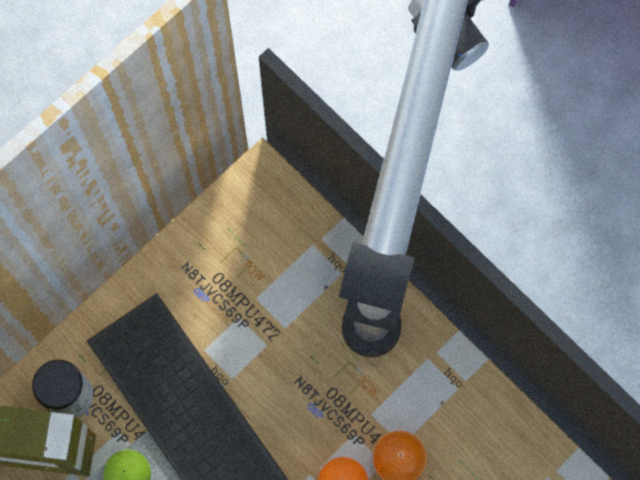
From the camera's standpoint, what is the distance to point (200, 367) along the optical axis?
7.469ft

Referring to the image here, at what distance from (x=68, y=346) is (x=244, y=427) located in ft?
0.985

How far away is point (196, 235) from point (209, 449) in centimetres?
33.7

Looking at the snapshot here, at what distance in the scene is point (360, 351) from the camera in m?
2.270

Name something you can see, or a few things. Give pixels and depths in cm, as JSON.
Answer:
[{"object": "can", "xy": [62, 388], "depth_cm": 217.6}]

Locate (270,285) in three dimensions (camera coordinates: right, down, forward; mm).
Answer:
(-77, 70, 2328)

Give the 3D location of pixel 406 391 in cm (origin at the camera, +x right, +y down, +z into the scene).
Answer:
(13.2, 23.0, 228.7)

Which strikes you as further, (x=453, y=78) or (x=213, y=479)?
(x=453, y=78)

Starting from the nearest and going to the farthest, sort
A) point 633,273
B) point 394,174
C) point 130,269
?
point 394,174, point 130,269, point 633,273

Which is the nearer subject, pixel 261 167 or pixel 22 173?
pixel 22 173

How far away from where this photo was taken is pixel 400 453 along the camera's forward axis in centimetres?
219.0

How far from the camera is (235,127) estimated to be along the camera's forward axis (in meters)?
2.449

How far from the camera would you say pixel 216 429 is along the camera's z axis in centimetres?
225.6

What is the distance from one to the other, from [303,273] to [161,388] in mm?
282

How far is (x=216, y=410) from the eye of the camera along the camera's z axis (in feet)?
7.415

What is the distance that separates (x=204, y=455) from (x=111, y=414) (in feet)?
0.519

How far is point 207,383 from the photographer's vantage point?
227.0 cm

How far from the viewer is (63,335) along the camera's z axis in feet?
7.572
